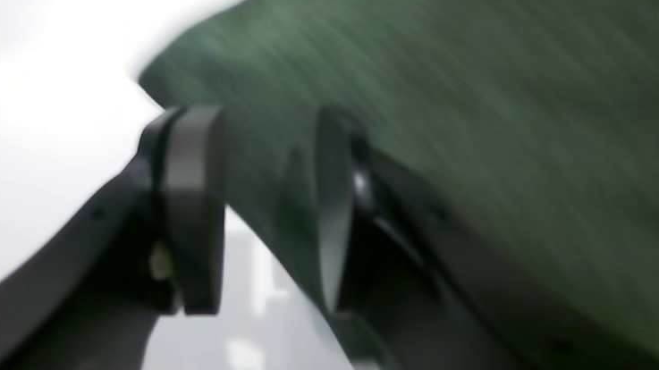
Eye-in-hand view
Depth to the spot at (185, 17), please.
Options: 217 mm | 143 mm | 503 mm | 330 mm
217 mm

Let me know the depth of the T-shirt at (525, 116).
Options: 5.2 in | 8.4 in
8.4 in

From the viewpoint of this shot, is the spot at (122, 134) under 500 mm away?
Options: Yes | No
Yes

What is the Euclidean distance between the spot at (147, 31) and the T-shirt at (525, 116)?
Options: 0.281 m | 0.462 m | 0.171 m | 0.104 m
0.171 m

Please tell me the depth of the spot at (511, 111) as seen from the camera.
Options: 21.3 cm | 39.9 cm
21.3 cm

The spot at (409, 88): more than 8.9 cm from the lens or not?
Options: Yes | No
Yes

